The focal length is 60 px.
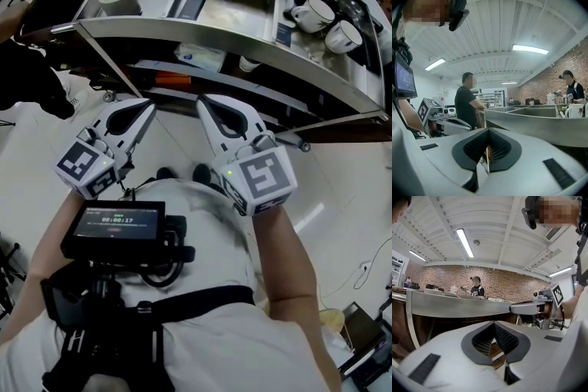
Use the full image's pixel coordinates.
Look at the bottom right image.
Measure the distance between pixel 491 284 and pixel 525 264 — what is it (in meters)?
1.809

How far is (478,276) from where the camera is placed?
2462 mm

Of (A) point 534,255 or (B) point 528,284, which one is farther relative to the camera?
(B) point 528,284

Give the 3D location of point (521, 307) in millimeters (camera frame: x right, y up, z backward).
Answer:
(85, -37, -141)

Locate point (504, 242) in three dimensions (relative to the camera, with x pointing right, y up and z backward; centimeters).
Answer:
(40.1, 144.9, -127.4)

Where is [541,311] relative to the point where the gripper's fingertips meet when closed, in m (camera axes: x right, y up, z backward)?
(0.137, 0.002, -0.018)

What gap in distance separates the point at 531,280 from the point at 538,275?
0.547 m

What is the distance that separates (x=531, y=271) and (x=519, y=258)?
1.100 m

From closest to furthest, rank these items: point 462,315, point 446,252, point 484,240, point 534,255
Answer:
point 462,315 → point 484,240 → point 534,255 → point 446,252

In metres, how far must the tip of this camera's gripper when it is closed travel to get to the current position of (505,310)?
0.262

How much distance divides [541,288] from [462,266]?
14.016 ft

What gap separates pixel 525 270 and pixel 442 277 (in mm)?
4199

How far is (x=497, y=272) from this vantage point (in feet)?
8.267

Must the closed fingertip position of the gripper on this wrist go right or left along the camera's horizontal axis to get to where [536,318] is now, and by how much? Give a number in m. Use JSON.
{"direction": "right", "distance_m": 0.126}

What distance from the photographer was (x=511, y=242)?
4.309 feet

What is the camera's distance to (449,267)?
7.790 ft

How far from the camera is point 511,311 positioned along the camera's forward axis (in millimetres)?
151

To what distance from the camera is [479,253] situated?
2.063m

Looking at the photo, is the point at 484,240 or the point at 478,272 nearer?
the point at 484,240

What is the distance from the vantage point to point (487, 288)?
2470 mm

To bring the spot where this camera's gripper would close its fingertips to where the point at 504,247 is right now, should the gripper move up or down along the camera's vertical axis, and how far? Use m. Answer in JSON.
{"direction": "up", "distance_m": 1.504}

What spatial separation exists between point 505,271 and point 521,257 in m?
0.922

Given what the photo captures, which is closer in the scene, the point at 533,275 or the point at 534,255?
the point at 534,255

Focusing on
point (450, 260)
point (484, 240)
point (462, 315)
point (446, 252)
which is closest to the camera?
point (462, 315)

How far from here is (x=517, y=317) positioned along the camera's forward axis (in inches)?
20.16

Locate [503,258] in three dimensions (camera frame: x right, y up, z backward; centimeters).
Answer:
(57.4, 150.2, -218.4)

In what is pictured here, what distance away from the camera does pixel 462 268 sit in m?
2.408
